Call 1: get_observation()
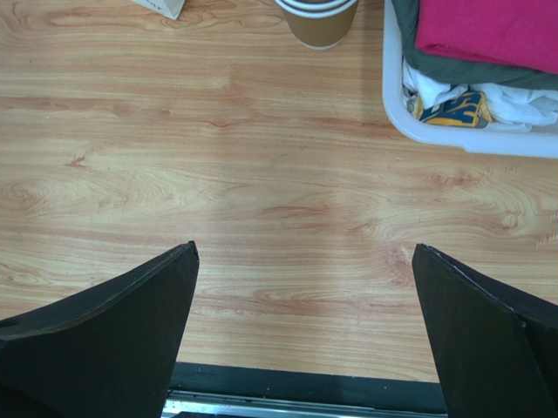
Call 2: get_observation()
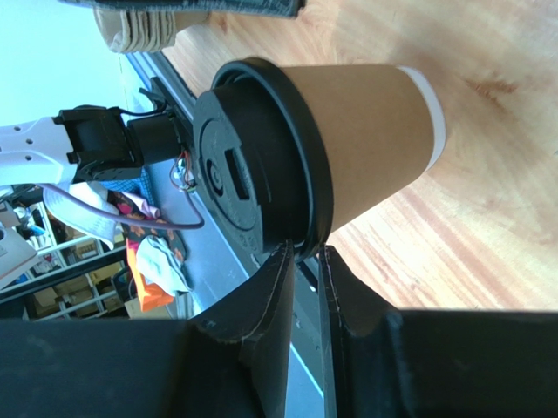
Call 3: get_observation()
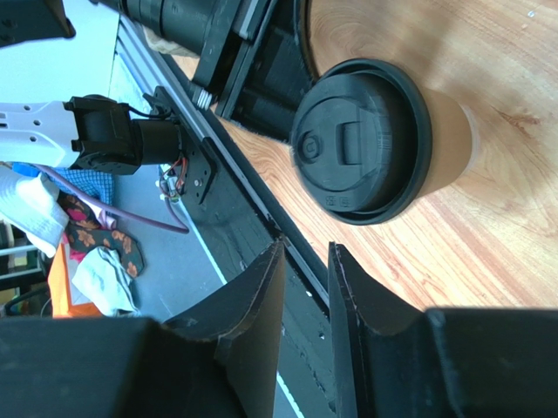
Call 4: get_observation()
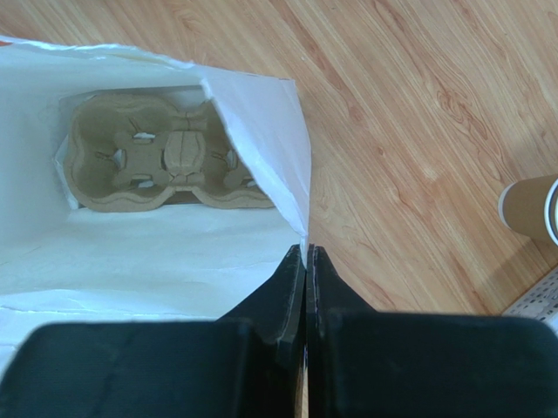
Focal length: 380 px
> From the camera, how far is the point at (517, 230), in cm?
About 41.8 cm.
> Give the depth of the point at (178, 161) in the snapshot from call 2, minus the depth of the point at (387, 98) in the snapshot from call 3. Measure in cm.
37.9 cm.
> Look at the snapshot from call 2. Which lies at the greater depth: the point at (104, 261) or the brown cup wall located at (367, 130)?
The point at (104, 261).
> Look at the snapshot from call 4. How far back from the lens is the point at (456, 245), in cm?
About 43.5 cm.
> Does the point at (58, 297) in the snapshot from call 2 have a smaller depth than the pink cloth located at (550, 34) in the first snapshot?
Nope.
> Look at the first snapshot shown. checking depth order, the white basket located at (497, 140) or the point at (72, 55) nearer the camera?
The white basket located at (497, 140).
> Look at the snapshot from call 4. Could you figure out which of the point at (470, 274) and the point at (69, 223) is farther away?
The point at (470, 274).
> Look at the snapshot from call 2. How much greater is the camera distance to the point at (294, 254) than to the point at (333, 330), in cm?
About 8.0 cm.
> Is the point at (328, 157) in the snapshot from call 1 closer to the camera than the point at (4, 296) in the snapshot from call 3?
Yep.
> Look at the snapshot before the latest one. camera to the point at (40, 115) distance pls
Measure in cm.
About 41.6 cm.
